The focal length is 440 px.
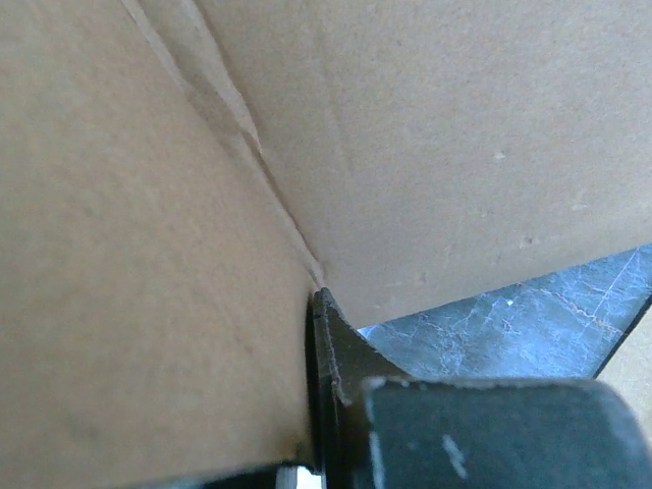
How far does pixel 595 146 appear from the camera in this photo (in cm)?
13.9

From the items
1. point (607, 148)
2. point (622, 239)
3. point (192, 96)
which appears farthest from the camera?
point (622, 239)

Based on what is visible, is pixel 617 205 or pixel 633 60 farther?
pixel 617 205

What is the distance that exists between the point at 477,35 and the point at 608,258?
0.539ft

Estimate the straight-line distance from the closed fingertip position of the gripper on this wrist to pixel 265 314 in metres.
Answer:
0.06

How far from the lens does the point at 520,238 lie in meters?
0.18

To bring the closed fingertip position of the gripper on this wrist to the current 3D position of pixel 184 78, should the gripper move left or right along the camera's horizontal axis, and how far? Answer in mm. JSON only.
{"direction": "left", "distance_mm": 23}

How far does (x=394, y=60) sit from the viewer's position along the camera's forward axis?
0.10 meters

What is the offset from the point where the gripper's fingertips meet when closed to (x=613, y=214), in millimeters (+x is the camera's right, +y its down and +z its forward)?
(121, -29, 29)

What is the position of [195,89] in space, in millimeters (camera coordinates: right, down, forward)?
(-28, -33, 94)

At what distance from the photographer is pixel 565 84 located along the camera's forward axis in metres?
0.12

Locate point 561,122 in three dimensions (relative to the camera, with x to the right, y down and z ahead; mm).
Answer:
(68, -35, 128)

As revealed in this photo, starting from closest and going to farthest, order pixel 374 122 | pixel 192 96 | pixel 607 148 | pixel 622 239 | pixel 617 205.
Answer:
pixel 192 96 < pixel 374 122 < pixel 607 148 < pixel 617 205 < pixel 622 239

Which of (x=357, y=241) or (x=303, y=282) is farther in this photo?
(x=357, y=241)

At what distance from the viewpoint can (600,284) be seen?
0.702ft

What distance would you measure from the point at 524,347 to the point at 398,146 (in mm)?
140

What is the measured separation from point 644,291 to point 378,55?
0.616 feet

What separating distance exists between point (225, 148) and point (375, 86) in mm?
39

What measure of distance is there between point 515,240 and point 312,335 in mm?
110

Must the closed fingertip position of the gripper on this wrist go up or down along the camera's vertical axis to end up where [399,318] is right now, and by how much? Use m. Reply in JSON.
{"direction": "down", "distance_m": 0.021}

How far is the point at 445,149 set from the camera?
4.97 inches

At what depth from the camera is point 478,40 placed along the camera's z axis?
102 millimetres

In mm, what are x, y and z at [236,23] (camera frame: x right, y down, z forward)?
(-18, -45, 89)

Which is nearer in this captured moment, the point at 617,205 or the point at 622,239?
the point at 617,205

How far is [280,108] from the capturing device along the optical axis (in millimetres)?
105

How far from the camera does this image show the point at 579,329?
21.0cm

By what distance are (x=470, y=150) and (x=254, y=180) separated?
0.06 meters
